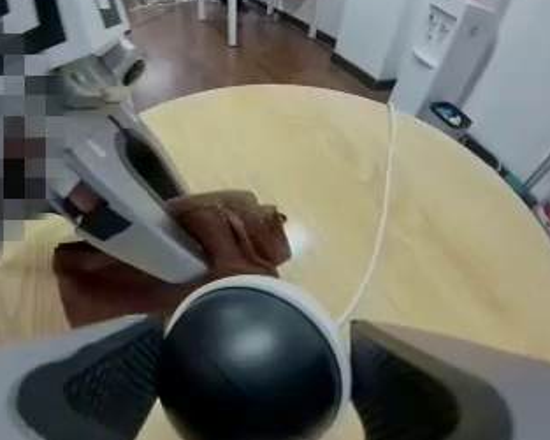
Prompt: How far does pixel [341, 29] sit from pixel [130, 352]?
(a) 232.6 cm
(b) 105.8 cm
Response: (a)

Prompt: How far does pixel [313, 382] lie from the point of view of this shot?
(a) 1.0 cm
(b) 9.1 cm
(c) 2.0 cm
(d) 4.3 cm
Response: (b)

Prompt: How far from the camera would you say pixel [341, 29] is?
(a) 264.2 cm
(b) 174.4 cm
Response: (b)

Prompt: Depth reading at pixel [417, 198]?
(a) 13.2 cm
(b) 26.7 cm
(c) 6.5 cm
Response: (b)

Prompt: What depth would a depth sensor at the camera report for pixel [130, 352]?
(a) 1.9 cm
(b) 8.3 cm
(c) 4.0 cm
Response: (b)

